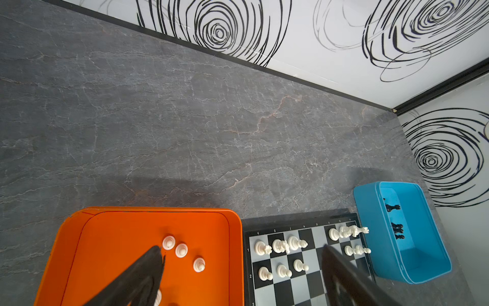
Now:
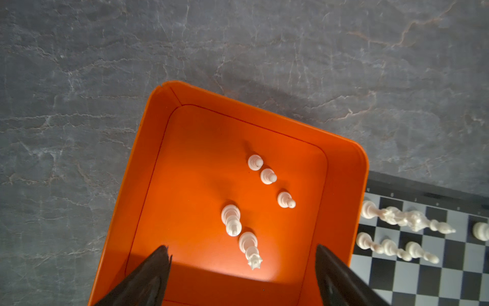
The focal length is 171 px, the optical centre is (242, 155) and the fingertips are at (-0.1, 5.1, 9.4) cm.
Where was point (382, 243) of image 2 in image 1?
[277, 269]
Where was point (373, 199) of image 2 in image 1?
[263, 238]
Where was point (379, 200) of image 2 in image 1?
[267, 238]
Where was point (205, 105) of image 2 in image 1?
[117, 211]
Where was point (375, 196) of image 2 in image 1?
[264, 236]
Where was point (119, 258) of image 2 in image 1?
out of view
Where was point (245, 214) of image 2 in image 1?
[167, 291]
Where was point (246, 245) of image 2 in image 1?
out of view
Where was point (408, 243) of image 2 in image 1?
[294, 262]
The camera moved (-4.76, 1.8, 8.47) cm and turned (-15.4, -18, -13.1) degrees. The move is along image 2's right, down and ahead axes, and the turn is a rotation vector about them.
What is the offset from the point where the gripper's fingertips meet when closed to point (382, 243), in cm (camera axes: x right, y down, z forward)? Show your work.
In image 1: (277, 269)
Lens distortion: small
Without the rotation = (277, 269) rotated by (15.4, 18, 13.1) degrees = (307, 229)
Disparity in x = 307 − 382 = -75 px
Pixels from centre = 307 − 242 = 65 px
Depth = (focal length × move right − pixels from centre × move ahead) / disparity = (171 × (-4.76) − 65 × 8.47) / (-75) = (-813.96 − 550.55) / (-75) = -1364.51 / (-75) = 18.2 cm
Right of the camera ≈ 14.9 cm
Down from the camera ≈ 8.6 cm
From the fingertips = (right, down, depth) − fingertips = (14.9, 8.6, 18.2) − (-0.1, 5.1, 9.4) = (15.0, 3.5, 8.8) cm
Between the fingers? no
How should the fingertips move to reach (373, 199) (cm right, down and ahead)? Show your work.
In image 1: (263, 238)
Lens distortion: small
Without the rotation = (263, 238) rotated by (15.4, 18, 13.1) degrees = (302, 199)
Disparity in x = 302 − 373 = -71 px
Pixels from centre = 302 − 242 = 60 px
Depth = (focal length × move right − pixels from centre × move ahead) / disparity = (171 × (-4.76) − 60 × 8.47) / (-71) = (-813.96 − 508.2) / (-71) = -1322.16 / (-71) = 18.6 cm
Right of the camera ≈ 14.2 cm
Down from the camera ≈ 4.4 cm
From the fingertips = (right, down, depth) − fingertips = (14.2, 4.4, 18.6) − (-0.1, 5.1, 9.4) = (14.3, -0.7, 9.2) cm
Between the fingers? no
